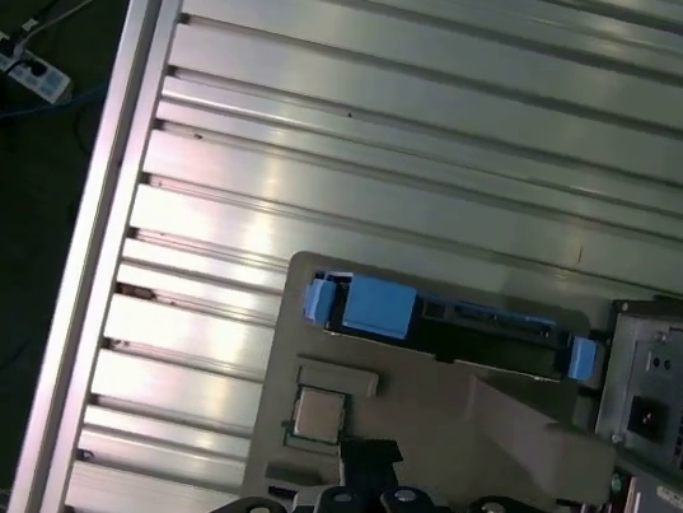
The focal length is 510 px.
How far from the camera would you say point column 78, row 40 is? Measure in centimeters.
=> Depth: 119.9 centimeters.
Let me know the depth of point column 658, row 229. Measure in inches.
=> Looks like 14.7 inches.
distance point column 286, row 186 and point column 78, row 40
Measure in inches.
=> Somewhere around 44.3 inches.
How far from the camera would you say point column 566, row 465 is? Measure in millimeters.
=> Around 213 millimeters.
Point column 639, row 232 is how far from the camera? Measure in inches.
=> Estimated at 14.7 inches.
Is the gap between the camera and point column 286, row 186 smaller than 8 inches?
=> no
